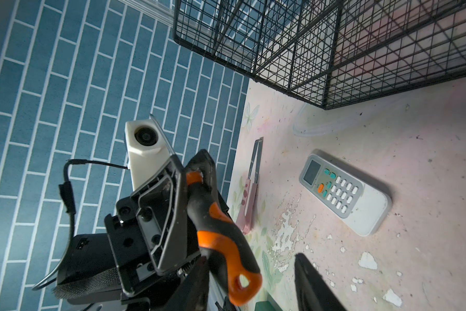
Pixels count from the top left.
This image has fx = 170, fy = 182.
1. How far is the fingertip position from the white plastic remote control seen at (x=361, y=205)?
Approximately 7.1 inches.
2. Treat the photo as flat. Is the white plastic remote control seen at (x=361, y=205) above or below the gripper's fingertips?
Above.
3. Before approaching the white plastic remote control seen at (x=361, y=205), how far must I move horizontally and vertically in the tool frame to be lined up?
Right: 5.4 inches and down: 2.0 inches.
